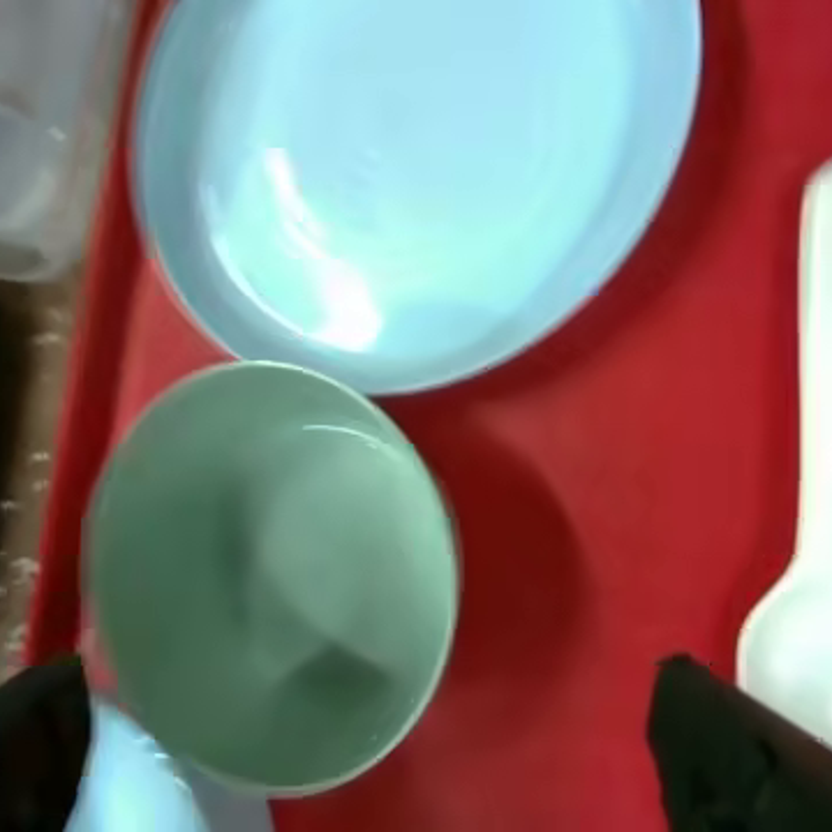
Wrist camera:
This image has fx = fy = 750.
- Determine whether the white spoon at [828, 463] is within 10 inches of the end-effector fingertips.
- yes
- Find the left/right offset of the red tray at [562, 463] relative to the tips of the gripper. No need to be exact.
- right by 2 inches
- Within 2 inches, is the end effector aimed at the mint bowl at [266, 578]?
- no
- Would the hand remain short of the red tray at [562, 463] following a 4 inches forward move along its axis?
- yes
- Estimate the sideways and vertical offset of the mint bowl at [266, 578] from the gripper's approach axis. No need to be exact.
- left by 1 inch, down by 3 inches
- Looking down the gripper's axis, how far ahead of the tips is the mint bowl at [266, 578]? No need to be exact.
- 5 inches
